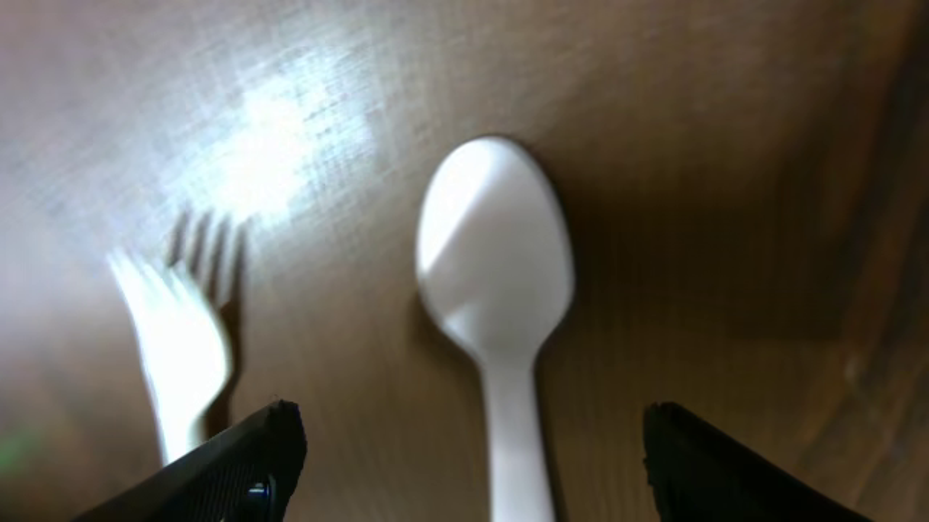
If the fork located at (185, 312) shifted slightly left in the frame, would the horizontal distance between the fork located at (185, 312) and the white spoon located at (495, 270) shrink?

no

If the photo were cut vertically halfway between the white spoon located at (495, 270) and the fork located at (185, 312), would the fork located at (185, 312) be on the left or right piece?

left

